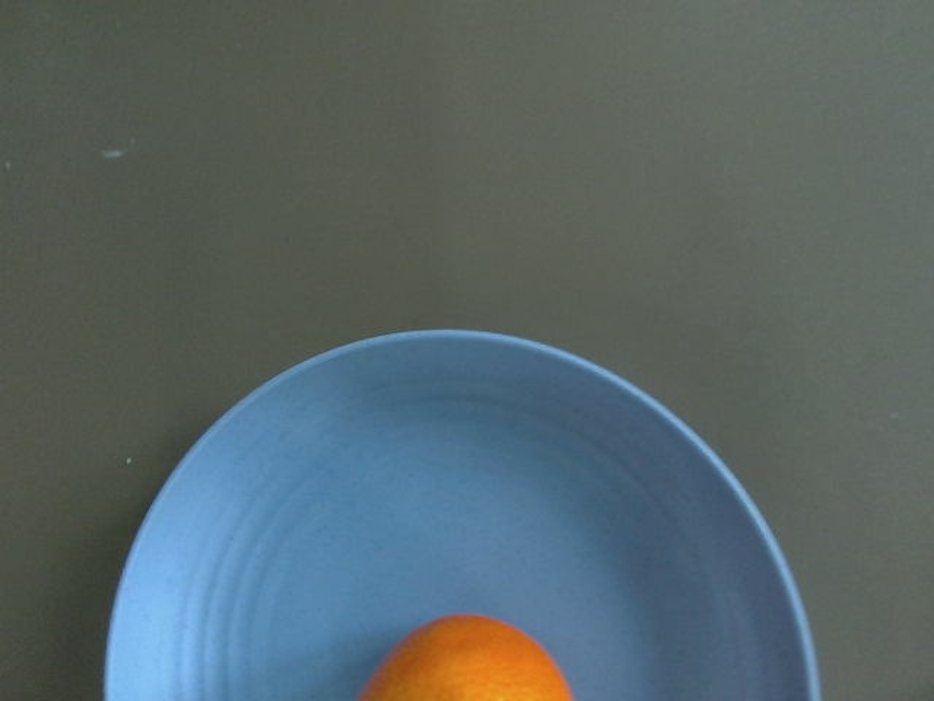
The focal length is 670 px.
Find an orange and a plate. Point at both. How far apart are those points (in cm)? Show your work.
Orange: at (464, 665), depth ≈ 20.2 cm
Plate: at (440, 484), depth ≈ 24.6 cm
Gap in the image plane ≈ 4.6 cm
Depth gap = 24.6 - 20.2 = 4.4 cm
Distance = √(gap in the image plane² + depth gap²) = √(4.6² + 4.4²) = 6.4 cm
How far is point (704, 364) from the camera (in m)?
0.238
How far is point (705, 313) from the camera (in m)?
0.239
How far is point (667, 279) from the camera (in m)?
0.243
